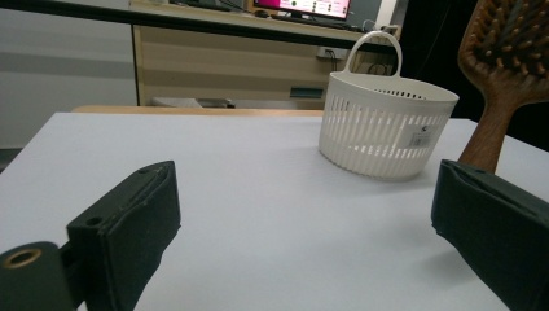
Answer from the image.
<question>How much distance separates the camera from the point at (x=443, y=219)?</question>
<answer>3.5 inches.</answer>
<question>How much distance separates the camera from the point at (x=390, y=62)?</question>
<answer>65.5 inches.</answer>
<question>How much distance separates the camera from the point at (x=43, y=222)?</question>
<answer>8.0 inches.</answer>
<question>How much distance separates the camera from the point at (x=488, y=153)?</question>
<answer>7.8 inches.</answer>
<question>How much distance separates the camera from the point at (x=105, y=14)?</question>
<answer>35.0 inches.</answer>
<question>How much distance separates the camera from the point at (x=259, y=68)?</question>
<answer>58.8 inches.</answer>
